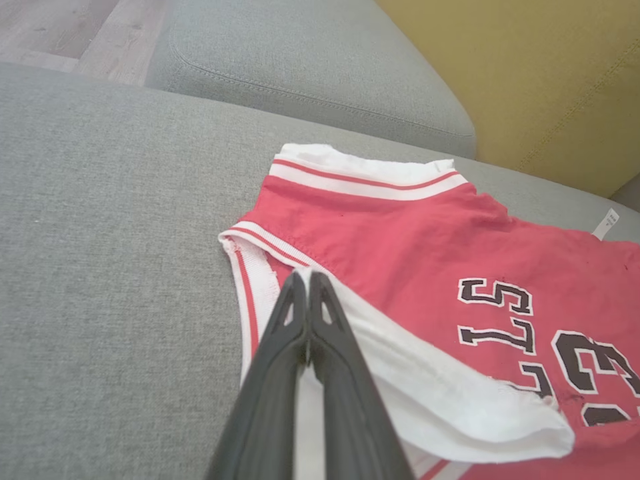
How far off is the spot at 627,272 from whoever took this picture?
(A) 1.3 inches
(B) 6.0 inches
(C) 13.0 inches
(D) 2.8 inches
(C)
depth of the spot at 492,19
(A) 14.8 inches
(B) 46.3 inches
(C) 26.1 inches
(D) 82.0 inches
(C)
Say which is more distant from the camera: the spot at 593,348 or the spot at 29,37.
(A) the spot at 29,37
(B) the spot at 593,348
(A)
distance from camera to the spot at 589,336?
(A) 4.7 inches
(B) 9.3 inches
(B)
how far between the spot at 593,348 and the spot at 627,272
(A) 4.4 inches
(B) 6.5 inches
(B)
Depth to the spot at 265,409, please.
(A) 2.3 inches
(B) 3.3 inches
(A)
